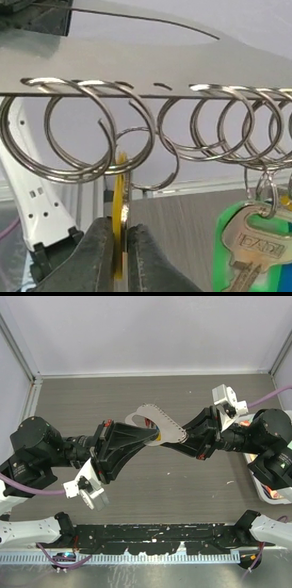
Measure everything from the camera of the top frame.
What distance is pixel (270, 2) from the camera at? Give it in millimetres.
~745 millimetres.
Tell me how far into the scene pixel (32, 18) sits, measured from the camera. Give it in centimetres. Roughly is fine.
~13 centimetres.
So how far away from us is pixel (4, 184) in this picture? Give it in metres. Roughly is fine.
~0.90 metres.
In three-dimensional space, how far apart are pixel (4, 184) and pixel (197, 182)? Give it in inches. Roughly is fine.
~15 inches.
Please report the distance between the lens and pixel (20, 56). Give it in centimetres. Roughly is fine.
~10 centimetres.
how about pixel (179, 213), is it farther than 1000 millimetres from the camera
No.
